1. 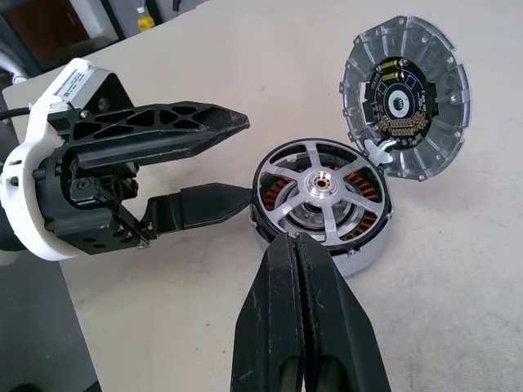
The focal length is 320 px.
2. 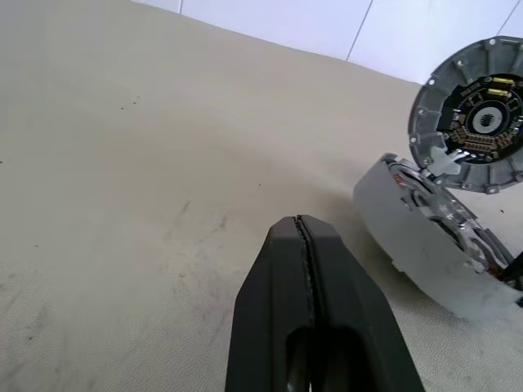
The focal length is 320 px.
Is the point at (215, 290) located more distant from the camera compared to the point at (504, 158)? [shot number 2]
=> no
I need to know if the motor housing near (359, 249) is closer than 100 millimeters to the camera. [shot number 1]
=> no
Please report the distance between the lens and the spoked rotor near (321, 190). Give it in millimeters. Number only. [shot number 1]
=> 194
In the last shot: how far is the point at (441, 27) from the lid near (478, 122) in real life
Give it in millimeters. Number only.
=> 666
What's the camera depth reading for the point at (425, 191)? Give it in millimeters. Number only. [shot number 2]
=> 167
